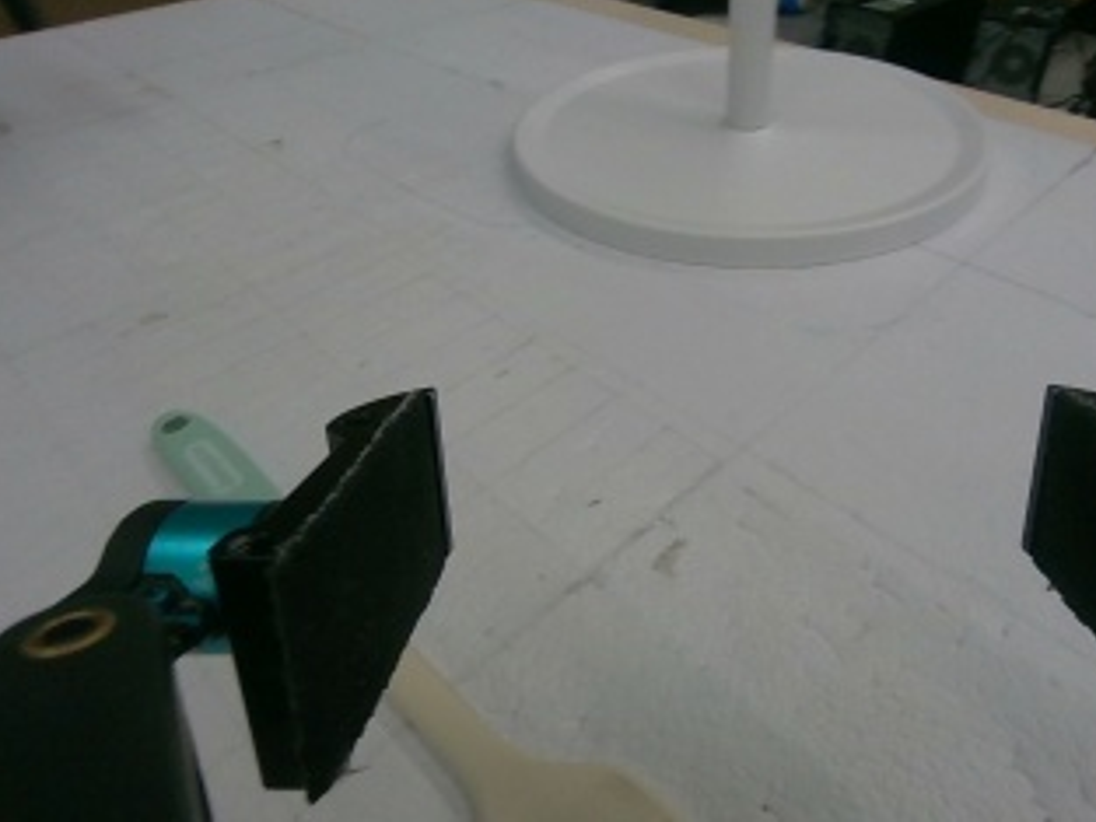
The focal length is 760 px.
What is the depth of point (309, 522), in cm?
6.8
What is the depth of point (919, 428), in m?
0.21
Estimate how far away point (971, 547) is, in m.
0.18
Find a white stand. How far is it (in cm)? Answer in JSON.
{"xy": [814, 180], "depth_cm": 29.6}
